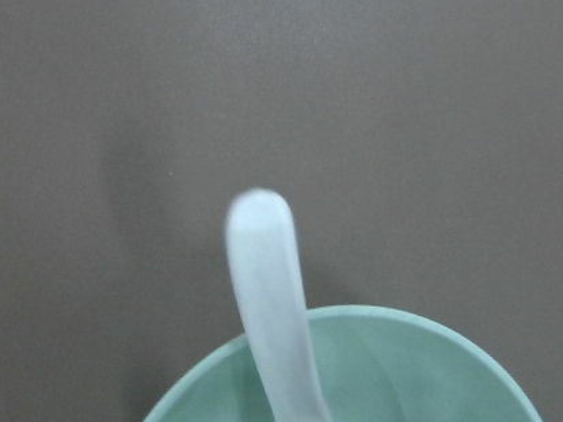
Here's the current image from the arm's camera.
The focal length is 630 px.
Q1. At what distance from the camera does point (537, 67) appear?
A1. Around 26.7 centimetres.

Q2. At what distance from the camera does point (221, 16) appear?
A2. Around 23.8 centimetres.

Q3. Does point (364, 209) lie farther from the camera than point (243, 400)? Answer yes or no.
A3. Yes.

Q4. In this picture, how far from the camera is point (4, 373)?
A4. Around 20.6 centimetres.

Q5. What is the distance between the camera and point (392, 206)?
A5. Around 24.3 centimetres.

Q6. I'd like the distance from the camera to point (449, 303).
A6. Around 24.2 centimetres.

